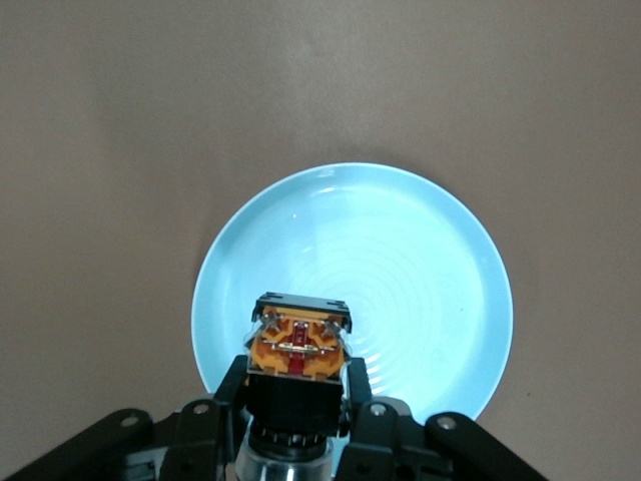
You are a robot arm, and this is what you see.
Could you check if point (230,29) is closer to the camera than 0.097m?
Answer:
No.
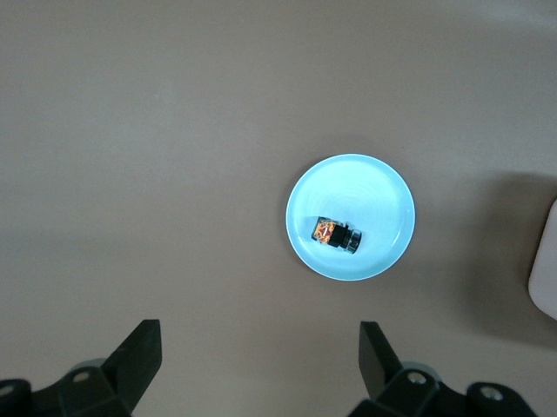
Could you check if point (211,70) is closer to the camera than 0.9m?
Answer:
Yes.
